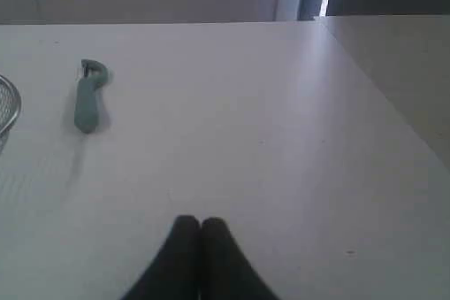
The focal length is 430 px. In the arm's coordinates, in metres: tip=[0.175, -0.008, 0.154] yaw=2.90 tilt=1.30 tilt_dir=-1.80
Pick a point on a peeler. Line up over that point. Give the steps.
Peeler: at (87, 97)
Where the gripper would land: below the image
Gap right in the image ≈ -0.126 m
Gap up in the image ≈ 0.342 m
Image right, in the arm's axes = (cos(yaw), sin(yaw)) = (cos(2.90), sin(2.90)) = (-0.971, 0.239)
Image up, in the arm's axes = (-sin(yaw), cos(yaw)) = (-0.239, -0.971)
Move = gap right × image right + gap up × image up = -0.126 × (-0.971, 0.239) + 0.342 × (-0.239, -0.971) = (0.041, -0.362) m
Target = tip + move = (0.175, -0.008) + (0.041, -0.362) = (0.216, -0.370) m
Length of the move = √(0.041² + (-0.362)²) = 0.364 m
Lined up before the move (within 0.02 m)? 0.364 ≥ 0.02, so no
